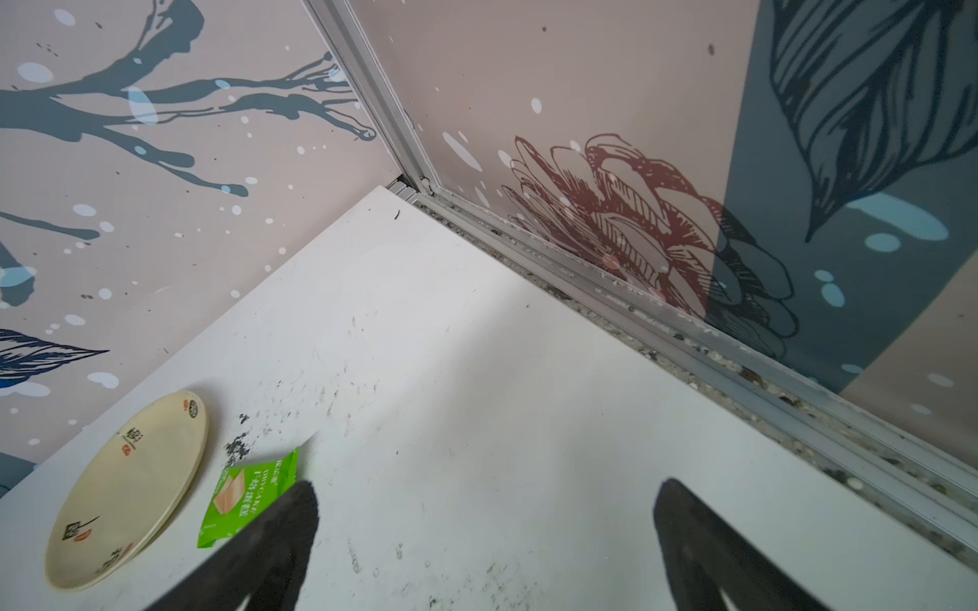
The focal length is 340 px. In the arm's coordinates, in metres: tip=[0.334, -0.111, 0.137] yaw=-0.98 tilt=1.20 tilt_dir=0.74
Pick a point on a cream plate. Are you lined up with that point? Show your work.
Cream plate: at (126, 487)
Going straight down, the gripper lands at: (568, 551)
Error right in the picture: about -0.401 m
Error up in the picture: about 0.062 m
Picture right, in the arm's axes = (cos(yaw), sin(yaw)) = (cos(-0.98), sin(-0.98)) = (0.557, -0.830)
Picture up, in the arm's axes = (-sin(yaw), cos(yaw)) = (0.830, 0.557)
Move = error right * picture right + error up * picture up = -0.401 * (0.557, -0.830) + 0.062 * (0.830, 0.557) = (-0.172, 0.367) m
Goal = tip + move = (0.334, -0.111) + (-0.172, 0.367) = (0.162, 0.256) m
Distance to move = sqrt((-0.172)^2 + 0.367^2) = 0.405 m
Lined up (within 0.02 m)? 0.405 >= 0.02, so no
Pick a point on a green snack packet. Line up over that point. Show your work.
Green snack packet: at (248, 497)
Going straight down, the gripper lands at: (568, 551)
Error right in the picture: about -0.223 m
Error up in the picture: about 0.038 m
Picture right, in the arm's axes = (cos(yaw), sin(yaw)) = (cos(-0.98), sin(-0.98)) = (0.557, -0.830)
Picture up, in the arm's axes = (-sin(yaw), cos(yaw)) = (0.830, 0.557)
Move = error right * picture right + error up * picture up = -0.223 * (0.557, -0.830) + 0.038 * (0.830, 0.557) = (-0.093, 0.206) m
Goal = tip + move = (0.334, -0.111) + (-0.093, 0.206) = (0.241, 0.095) m
Distance to move = sqrt((-0.093)^2 + 0.206^2) = 0.226 m
Lined up before moving (within 0.02 m)? 0.226 >= 0.02, so no
